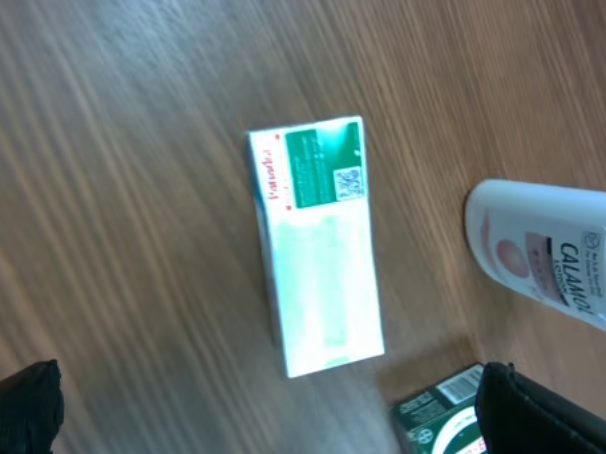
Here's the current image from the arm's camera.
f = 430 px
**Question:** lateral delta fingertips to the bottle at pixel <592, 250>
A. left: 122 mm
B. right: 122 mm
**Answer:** B. right: 122 mm

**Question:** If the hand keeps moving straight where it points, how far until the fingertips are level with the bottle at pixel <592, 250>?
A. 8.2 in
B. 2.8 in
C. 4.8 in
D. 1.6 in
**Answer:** B. 2.8 in

